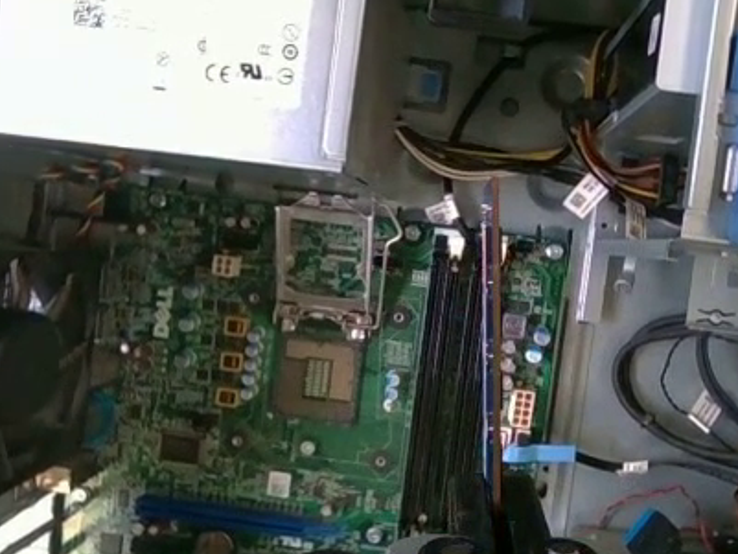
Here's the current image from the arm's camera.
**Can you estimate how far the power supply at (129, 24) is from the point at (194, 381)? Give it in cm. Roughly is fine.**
20 centimetres.

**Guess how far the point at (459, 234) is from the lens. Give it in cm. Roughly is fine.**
36 centimetres.

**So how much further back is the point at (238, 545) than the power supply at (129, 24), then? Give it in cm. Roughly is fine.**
15 centimetres.

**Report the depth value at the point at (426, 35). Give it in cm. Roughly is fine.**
37 centimetres.

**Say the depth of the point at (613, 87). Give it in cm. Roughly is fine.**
29 centimetres.

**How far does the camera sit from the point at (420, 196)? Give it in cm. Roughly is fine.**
37 centimetres.

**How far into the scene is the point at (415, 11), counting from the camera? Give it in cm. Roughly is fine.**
37 centimetres.

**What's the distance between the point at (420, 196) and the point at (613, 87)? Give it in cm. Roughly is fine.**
12 centimetres.

